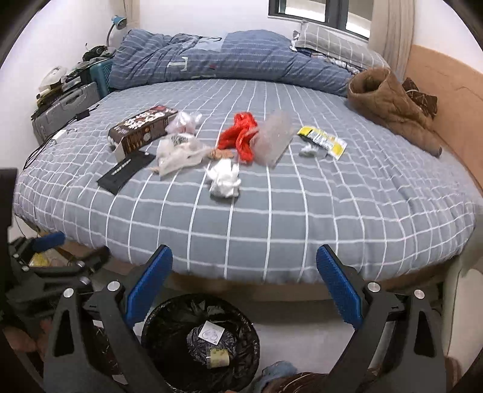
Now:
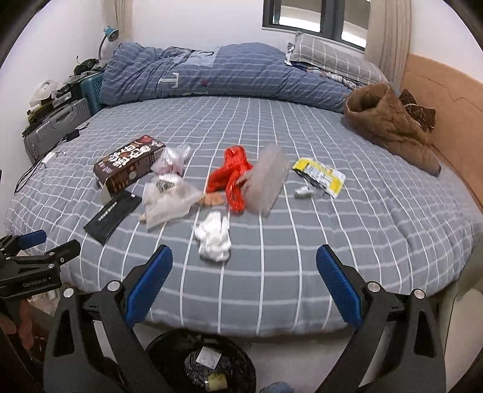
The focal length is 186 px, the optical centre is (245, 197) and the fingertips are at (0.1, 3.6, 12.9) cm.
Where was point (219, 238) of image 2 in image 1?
[230, 176]
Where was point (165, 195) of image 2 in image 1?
[178, 149]
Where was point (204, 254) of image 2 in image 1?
[215, 190]
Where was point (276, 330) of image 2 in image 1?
[284, 277]
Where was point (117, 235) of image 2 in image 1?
[130, 186]
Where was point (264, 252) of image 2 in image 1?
[271, 193]
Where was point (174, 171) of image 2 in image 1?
[187, 132]
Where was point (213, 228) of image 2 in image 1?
[224, 168]
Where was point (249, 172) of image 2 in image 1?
[257, 127]
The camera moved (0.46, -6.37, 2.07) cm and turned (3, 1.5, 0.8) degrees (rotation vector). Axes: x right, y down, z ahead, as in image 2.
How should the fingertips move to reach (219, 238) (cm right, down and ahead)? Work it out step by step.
Same point in image 1: (230, 176)
Lens distortion: small
Corrected for the turn = (230, 176) rotated by (-3, -1.5, -0.8) degrees = (225, 186)
Parallax in y = 186 - 238 = -52 px
Pixels from centre = 186 - 197 = -11 px
Depth = (focal length · move down - pixels from centre · move ahead) / parallax = (186 · (-6.37) - (-11) · 2.07) / (-52) = (-1184.82 - (-22.77)) / (-52) = -1162.05 / (-52) = 22.3 cm
Right of the camera ≈ -3.2 cm
Down from the camera ≈ 5.1 cm
From the fingertips = (right, down, depth) - fingertips = (-3.2, 5.1, 22.3) - (0.1, 3.6, 12.9) = (-3.3, 1.5, 9.4) cm
Would the fingertips close on that exact spot? no
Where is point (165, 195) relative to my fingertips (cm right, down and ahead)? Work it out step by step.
Same point in image 1: (178, 149)
Lens distortion: too large to triangulate
Estimated depth ≈ 27.7 cm
Right of the camera ≈ -12.8 cm
Down from the camera ≈ -0.3 cm
From the fingertips = (right, down, depth) - fingertips = (-12.8, -0.3, 27.7) - (0.1, 3.6, 12.9) = (-12.9, -3.9, 14.8) cm
Would the fingertips close on that exact spot? no
